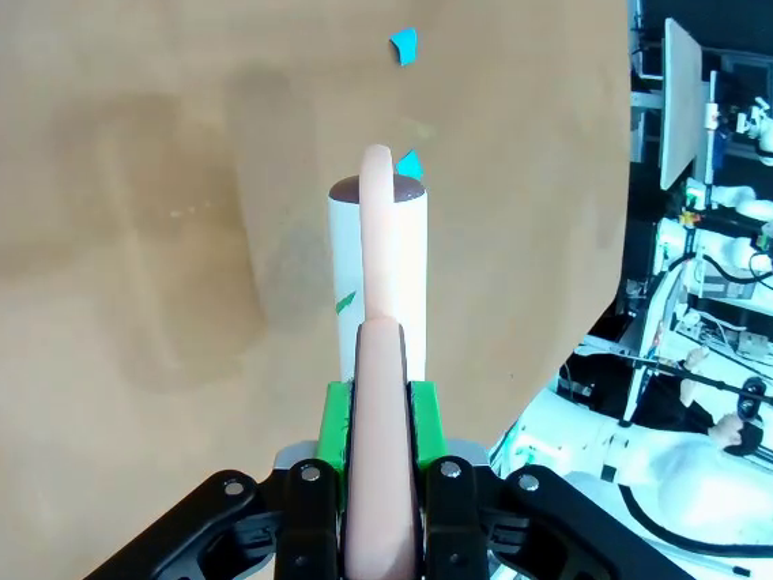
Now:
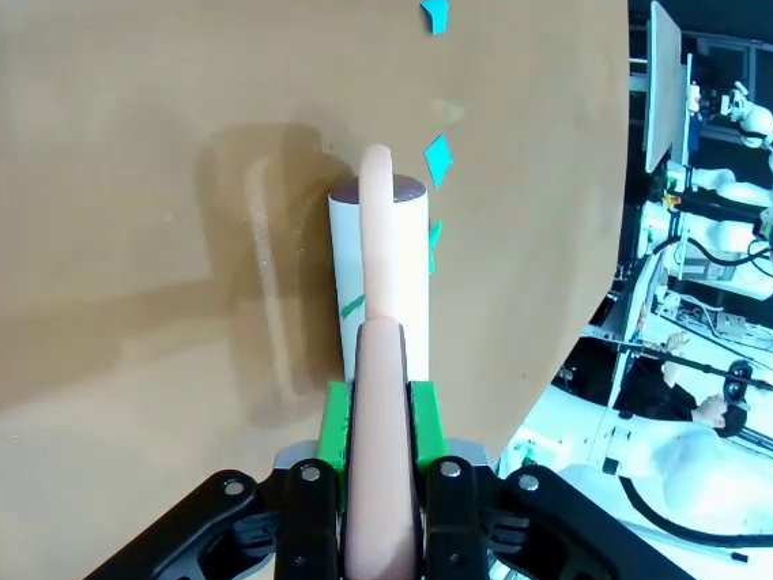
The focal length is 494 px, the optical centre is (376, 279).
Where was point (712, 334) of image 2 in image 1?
[734, 353]
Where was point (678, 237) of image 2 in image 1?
[693, 254]
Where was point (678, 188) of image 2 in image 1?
[698, 206]
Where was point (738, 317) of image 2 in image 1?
[760, 337]
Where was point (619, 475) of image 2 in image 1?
[618, 483]
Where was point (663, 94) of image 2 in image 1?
[680, 111]
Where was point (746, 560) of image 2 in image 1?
[749, 574]
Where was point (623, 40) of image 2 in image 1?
[626, 58]
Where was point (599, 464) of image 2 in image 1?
[597, 472]
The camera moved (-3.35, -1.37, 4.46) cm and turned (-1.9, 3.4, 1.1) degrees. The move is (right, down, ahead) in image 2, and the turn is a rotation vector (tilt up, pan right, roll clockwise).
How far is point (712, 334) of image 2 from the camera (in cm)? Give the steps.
In image 1: (734, 353)
Lens distortion: too large to triangulate
Estimated depth ≈ 388.6 cm
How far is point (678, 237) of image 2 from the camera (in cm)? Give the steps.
In image 1: (693, 254)
Lens distortion: too large to triangulate
Estimated depth ≈ 155.1 cm
